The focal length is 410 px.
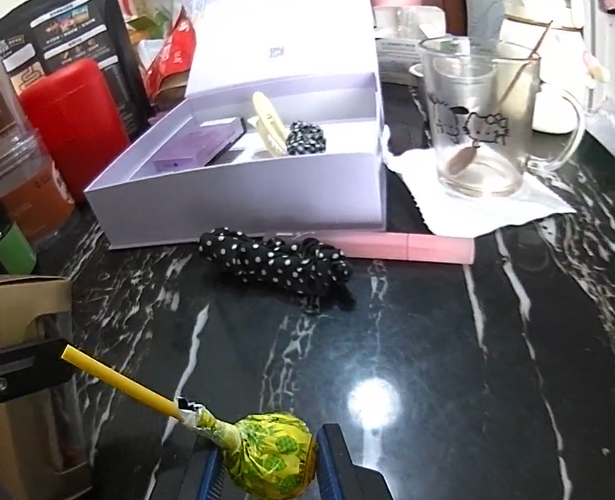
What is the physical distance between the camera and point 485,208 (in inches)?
10.63

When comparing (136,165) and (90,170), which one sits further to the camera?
(90,170)

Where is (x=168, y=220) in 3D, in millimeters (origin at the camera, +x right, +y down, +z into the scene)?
(-100, -24, 288)

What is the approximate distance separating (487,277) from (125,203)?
0.25m

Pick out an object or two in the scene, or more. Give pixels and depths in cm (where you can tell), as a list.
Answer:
- pink tube [405,248]: 23.5 cm
- glass mug [479,131]
- lollipop [273,457]: 9.5 cm

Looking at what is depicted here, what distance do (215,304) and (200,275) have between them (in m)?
0.03

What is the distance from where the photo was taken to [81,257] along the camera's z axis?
320 mm

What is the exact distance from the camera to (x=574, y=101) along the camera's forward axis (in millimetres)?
222

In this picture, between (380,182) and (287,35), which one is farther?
(287,35)

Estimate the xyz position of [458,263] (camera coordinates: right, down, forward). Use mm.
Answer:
(88, 5, 230)

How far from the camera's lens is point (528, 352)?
0.17m

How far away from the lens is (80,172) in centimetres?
38.6

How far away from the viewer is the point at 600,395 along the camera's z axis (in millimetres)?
148

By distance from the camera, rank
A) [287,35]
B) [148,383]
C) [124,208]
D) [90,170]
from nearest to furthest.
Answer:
[148,383], [124,208], [90,170], [287,35]

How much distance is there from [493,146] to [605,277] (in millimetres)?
110

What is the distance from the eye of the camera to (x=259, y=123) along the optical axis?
36.5 centimetres

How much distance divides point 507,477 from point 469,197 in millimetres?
202

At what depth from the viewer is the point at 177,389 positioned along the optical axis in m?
0.19
